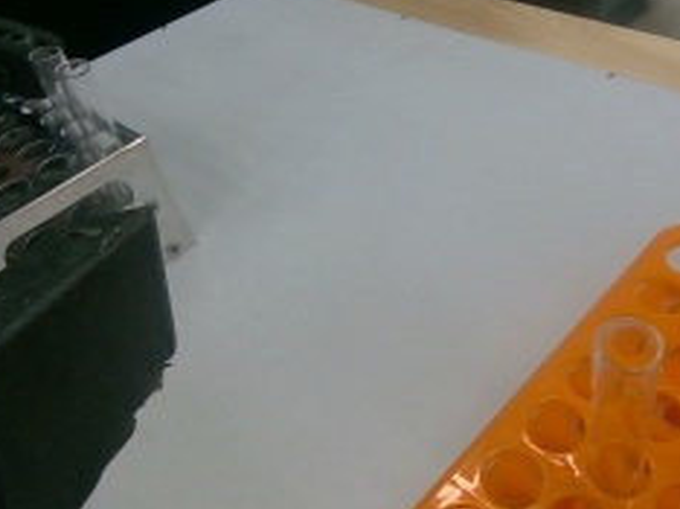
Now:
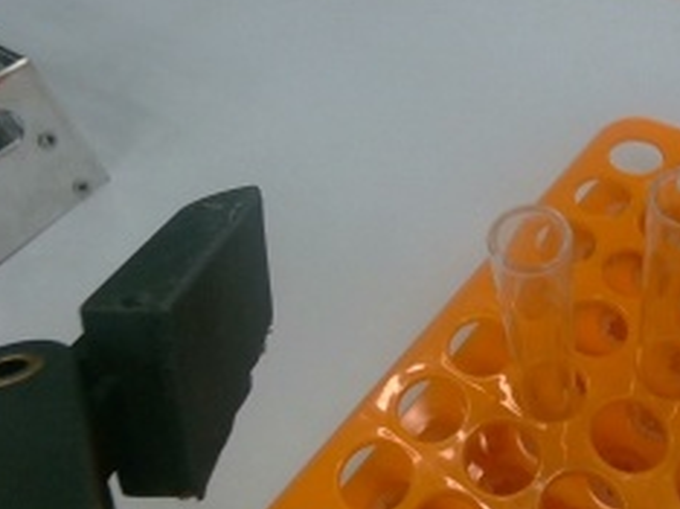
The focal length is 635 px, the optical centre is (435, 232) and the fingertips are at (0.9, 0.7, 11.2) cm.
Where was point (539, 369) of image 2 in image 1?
[610, 449]
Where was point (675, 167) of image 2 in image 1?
out of view
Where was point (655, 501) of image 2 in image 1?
out of view
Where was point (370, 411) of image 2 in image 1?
[457, 478]
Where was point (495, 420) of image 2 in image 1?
[571, 493]
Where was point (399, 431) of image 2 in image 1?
[484, 498]
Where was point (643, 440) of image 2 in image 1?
out of view
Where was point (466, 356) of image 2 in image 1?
[538, 434]
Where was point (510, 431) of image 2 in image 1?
[576, 506]
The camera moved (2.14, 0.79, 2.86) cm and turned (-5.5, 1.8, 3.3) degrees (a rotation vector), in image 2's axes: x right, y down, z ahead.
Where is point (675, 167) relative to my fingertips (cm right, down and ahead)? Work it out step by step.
Same point in image 1: out of view, so can't triangulate
Estimated depth ≈ 20.9 cm
Right of the camera = (x − centre x) × depth / focal length = (675 − 435) × 20.9 / 635 = 7.9 cm
Down from the camera = (y − centre y) × depth / focal length = (167 − 232) × 20.9 / 635 = -2.1 cm
From the fingertips = (right, down, depth) − fingertips = (7.9, -2.1, 20.9) − (0.9, 0.7, 11.2) = (7.0, -2.8, 9.7) cm
Between the fingers? no
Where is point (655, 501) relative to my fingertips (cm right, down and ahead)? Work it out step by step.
Same point in image 1: out of view, so can't triangulate
Estimated depth ≈ 14.3 cm
Right of the camera = (x − centre x) × depth / focal length = (655 − 435) × 14.3 / 635 = 5.0 cm
Down from the camera = (y − centre y) × depth / focal length = (501 − 232) × 14.3 / 635 = 6.1 cm
From the fingertips = (right, down, depth) − fingertips = (5.0, 6.1, 14.3) − (0.9, 0.7, 11.2) = (4.1, 5.4, 3.1) cm
Between the fingers? no
